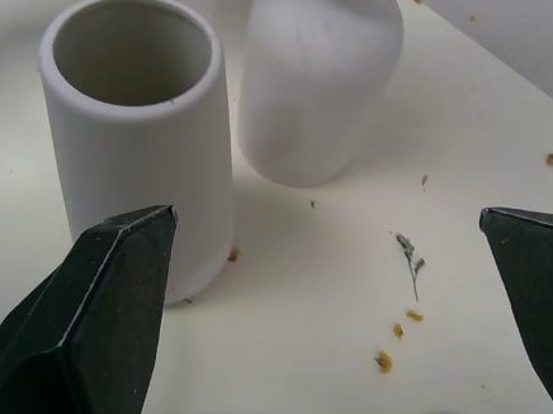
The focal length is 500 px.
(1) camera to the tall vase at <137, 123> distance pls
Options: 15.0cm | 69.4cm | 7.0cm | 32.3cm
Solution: 15.0cm
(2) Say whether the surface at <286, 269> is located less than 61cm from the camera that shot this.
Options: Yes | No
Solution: Yes
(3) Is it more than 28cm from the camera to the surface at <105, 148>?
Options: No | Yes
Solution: No
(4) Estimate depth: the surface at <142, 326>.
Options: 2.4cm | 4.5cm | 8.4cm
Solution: 8.4cm
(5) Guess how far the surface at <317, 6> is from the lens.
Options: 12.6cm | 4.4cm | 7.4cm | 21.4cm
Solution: 21.4cm
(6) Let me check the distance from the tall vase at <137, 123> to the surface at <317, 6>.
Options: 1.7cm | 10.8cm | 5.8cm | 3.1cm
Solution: 10.8cm
